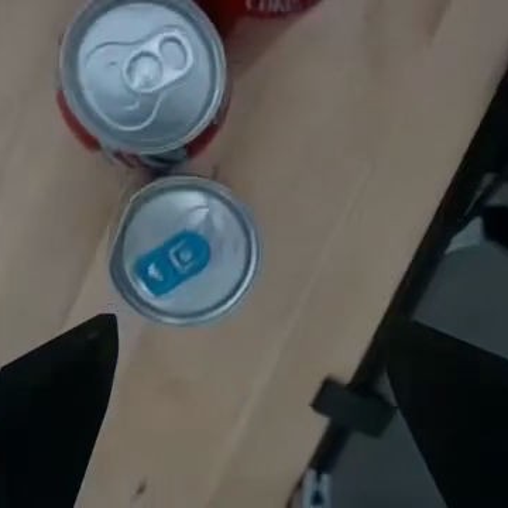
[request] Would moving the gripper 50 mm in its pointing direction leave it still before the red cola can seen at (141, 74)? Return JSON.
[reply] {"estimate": true}
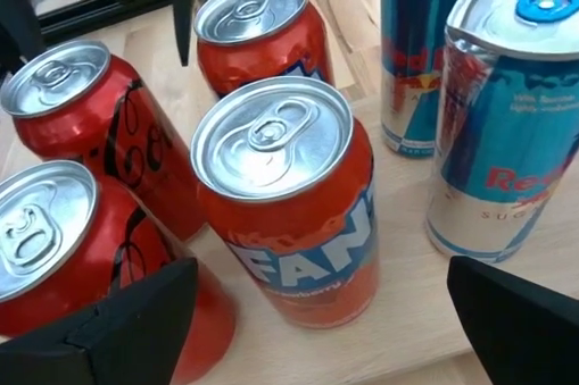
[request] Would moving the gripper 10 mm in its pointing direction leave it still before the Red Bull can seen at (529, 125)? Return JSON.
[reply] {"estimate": true}
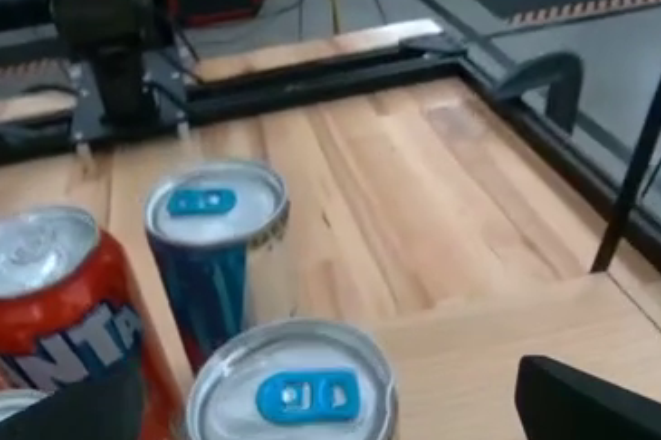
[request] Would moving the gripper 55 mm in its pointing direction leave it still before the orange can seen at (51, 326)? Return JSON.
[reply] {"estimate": true}
